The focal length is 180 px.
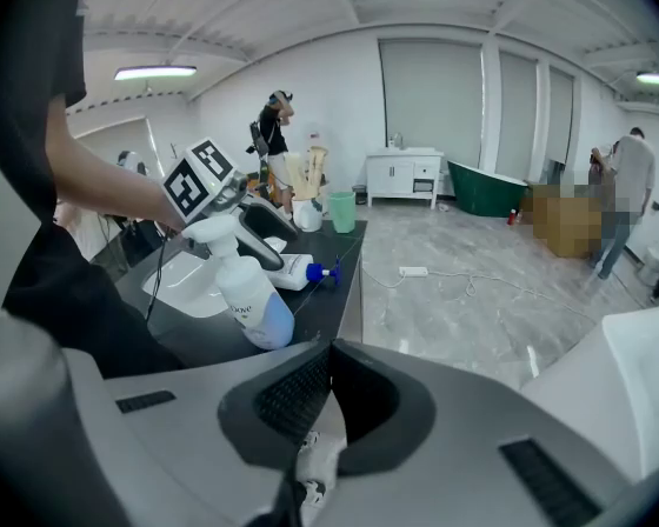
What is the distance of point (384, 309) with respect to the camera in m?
1.103

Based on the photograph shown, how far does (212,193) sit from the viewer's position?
0.170 meters

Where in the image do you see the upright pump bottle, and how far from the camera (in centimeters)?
(251, 302), 16.0 centimeters

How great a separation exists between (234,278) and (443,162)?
312.2 centimetres

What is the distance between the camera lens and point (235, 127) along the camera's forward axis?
2.614 metres

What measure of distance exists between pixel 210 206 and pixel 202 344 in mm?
199

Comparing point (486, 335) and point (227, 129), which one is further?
point (227, 129)

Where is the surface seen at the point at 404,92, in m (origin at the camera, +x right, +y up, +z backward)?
(1.072, 2.467, -1.794)

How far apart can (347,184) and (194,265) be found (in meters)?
2.717

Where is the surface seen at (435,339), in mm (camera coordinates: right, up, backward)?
(598, -439, -881)

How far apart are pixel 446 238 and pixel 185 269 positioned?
207.1 centimetres

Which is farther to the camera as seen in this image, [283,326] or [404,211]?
[404,211]

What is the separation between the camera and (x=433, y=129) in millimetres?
1993

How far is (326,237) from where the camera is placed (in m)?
0.441

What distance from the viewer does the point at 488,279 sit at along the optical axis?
1128mm

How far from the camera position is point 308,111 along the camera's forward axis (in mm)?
2231

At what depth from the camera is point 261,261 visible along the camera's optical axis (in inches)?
9.25

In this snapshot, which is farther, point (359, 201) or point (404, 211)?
point (359, 201)
